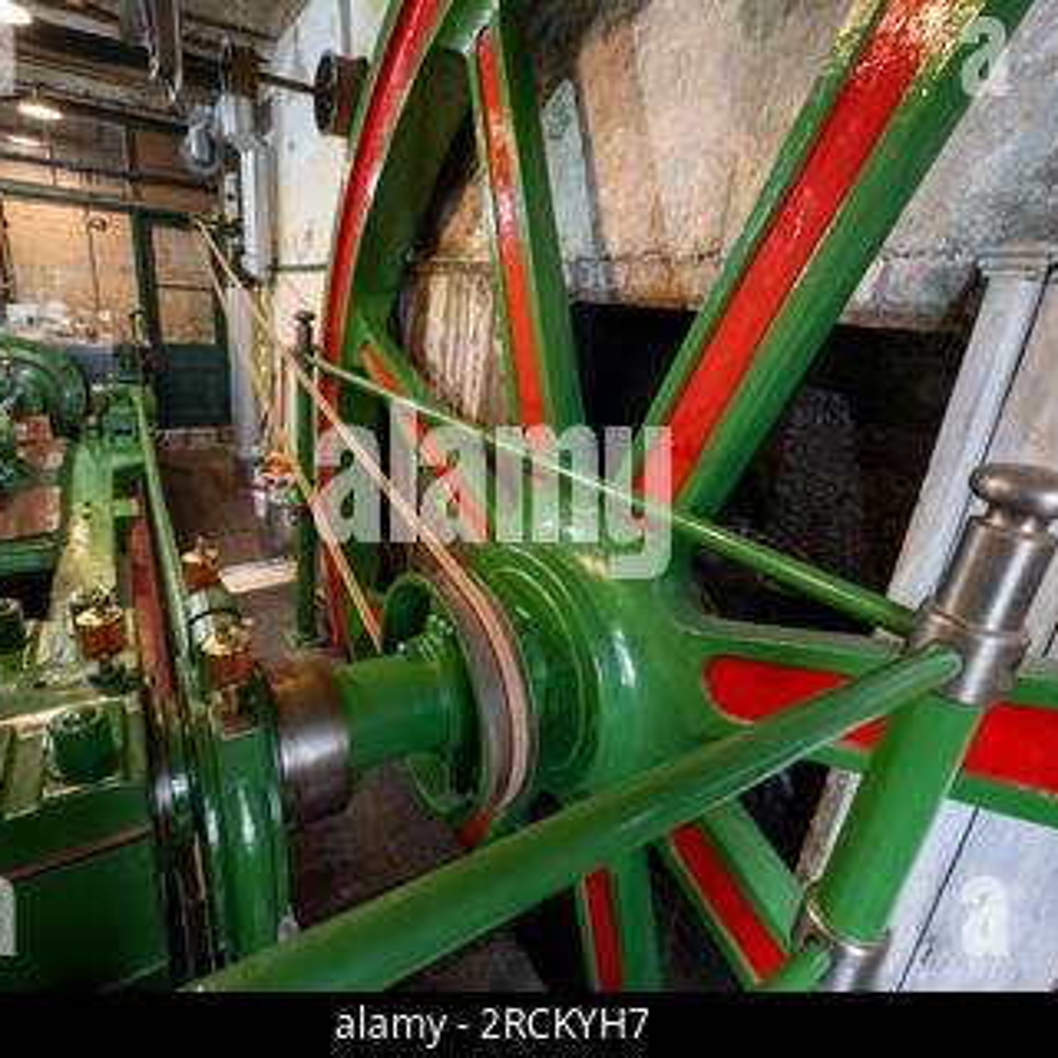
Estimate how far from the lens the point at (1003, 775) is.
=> That's 95.0 centimeters.
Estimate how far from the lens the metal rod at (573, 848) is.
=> That's 54.5 centimeters.
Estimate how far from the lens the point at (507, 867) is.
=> That's 52.3 centimeters.
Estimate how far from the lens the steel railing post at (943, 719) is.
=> That's 65.6 centimeters.
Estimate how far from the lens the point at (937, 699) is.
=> That's 65.3 centimeters.
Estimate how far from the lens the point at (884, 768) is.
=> That's 68.7 centimeters.
